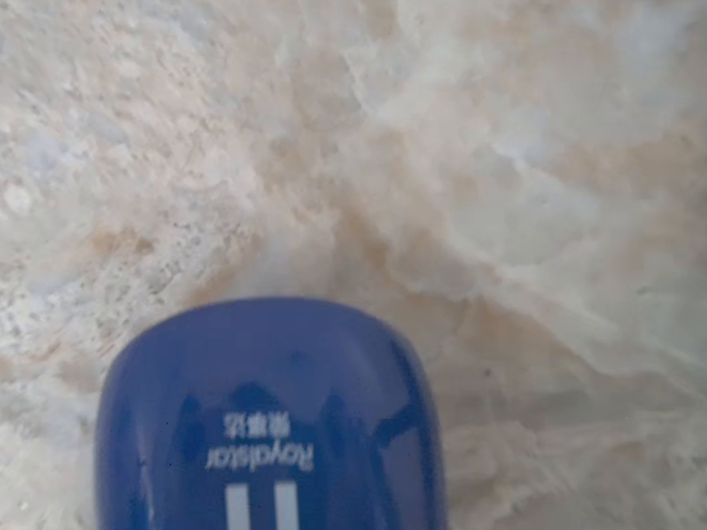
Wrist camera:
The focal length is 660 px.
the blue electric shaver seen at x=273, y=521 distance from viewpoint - 88 mm
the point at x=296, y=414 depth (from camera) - 92 mm
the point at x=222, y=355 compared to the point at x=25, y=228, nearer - the point at x=222, y=355
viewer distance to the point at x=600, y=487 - 128 mm
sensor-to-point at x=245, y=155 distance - 129 mm
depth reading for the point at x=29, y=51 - 127 mm
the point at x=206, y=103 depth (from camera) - 130 mm
